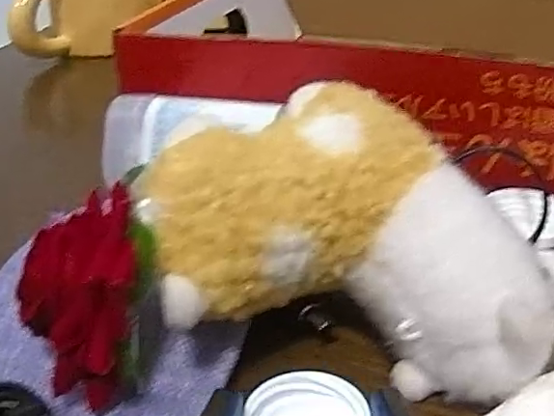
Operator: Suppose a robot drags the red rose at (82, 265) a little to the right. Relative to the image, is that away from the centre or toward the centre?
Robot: toward the centre
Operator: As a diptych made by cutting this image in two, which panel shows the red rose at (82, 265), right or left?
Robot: left
